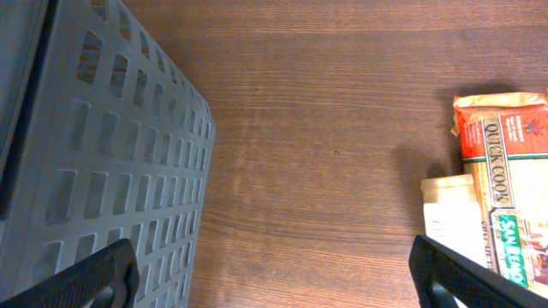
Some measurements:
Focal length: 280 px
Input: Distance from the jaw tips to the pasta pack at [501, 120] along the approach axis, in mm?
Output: Estimated 204 mm.
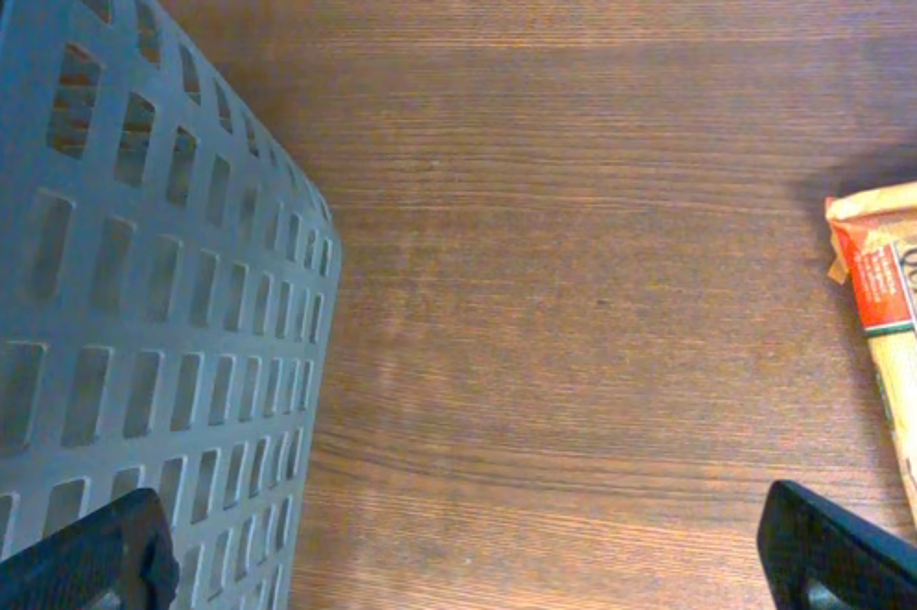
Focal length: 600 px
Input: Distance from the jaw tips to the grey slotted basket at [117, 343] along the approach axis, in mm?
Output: Estimated 79 mm.
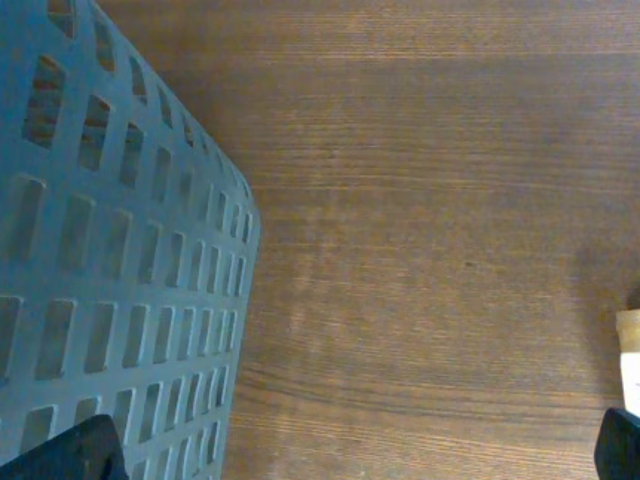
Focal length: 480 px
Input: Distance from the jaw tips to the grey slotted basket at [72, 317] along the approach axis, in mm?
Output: Estimated 73 mm.
